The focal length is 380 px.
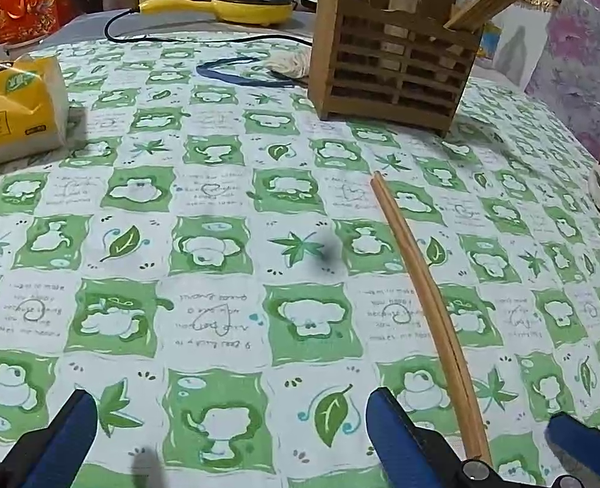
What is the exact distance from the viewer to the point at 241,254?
0.199m

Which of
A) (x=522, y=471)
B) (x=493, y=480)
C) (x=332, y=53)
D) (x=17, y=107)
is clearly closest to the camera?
(x=493, y=480)

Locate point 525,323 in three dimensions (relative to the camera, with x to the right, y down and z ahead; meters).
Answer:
(0.148, 0.045, 0.207)

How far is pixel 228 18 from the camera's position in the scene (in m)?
0.584

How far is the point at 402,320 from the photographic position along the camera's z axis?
0.622ft

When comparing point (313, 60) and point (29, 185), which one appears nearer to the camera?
point (29, 185)

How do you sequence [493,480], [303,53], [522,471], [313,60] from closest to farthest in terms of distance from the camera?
[493,480] < [522,471] < [313,60] < [303,53]

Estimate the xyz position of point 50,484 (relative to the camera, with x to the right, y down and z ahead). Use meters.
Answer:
(-0.057, 0.056, 0.060)

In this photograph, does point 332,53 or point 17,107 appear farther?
point 332,53

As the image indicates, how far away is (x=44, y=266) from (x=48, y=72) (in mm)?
164

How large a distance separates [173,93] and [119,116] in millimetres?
62

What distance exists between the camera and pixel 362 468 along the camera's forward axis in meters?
0.131

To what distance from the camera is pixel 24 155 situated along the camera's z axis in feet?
0.749

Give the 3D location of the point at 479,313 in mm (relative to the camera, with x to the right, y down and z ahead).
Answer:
(109, 38, 204)

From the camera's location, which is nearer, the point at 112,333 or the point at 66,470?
the point at 66,470

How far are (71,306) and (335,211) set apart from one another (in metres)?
0.165

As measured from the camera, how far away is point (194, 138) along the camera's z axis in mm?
275

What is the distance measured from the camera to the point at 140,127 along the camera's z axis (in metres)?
0.277

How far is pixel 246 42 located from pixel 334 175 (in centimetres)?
33.3

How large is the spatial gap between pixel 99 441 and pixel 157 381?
3.6 centimetres

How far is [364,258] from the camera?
0.707 feet

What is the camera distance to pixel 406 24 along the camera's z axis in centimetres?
27.8

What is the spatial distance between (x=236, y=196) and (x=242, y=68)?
24.1 cm
